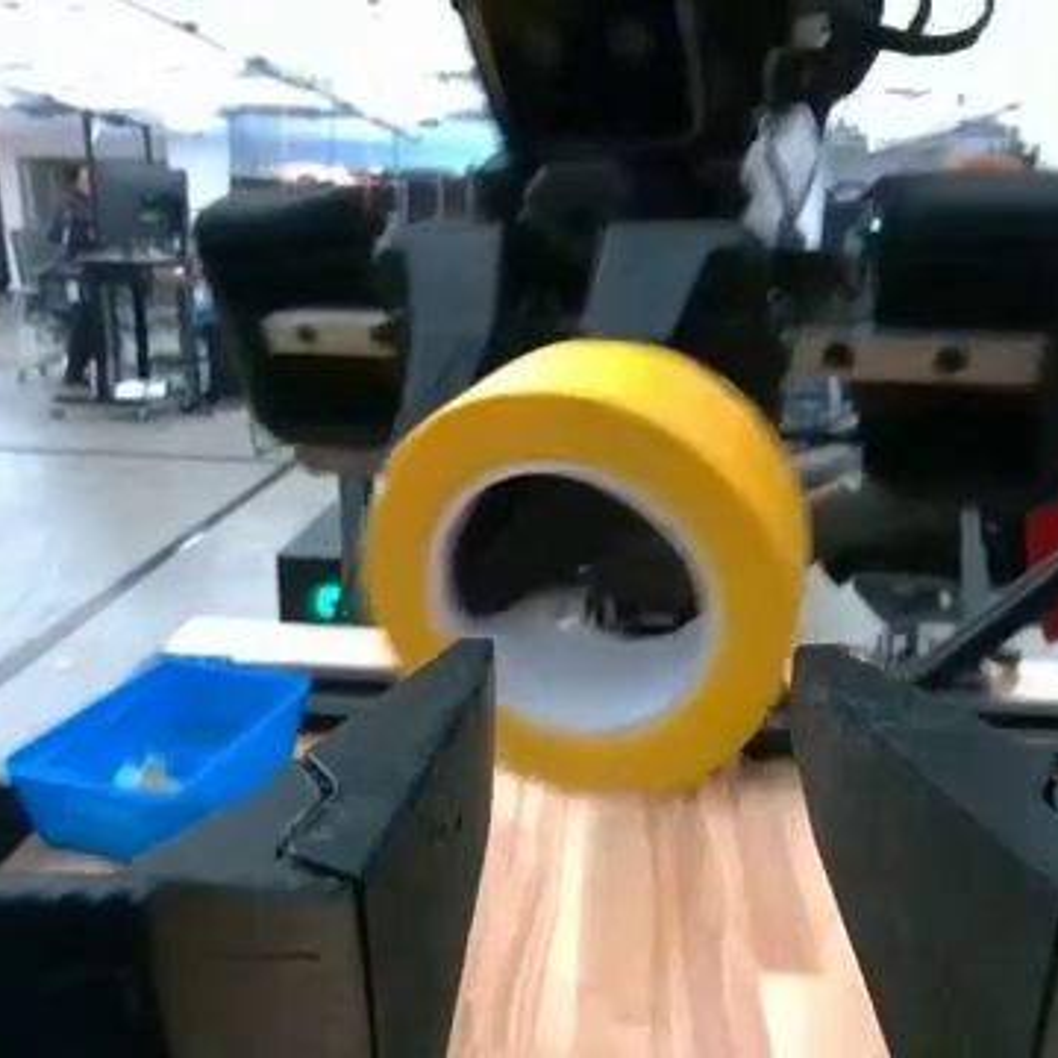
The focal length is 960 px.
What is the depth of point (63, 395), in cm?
520.2
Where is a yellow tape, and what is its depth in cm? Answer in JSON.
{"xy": [609, 412], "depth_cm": 11.3}
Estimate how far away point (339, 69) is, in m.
4.56
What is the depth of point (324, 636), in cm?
84.1
